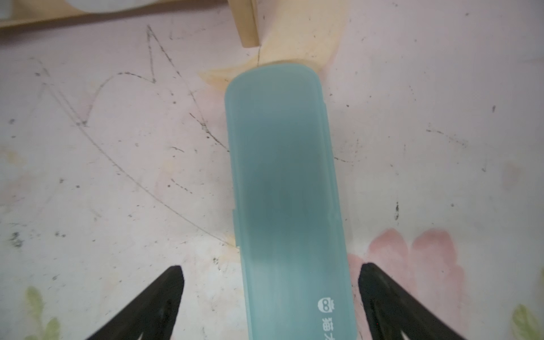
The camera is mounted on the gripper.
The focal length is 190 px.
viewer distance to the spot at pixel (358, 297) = 14.5 centimetres
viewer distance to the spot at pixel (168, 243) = 15.9 centimetres
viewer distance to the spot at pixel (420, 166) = 14.9 centimetres
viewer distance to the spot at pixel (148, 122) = 16.6 centimetres
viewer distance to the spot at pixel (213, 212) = 15.8 centimetres
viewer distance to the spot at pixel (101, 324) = 15.9 centimetres
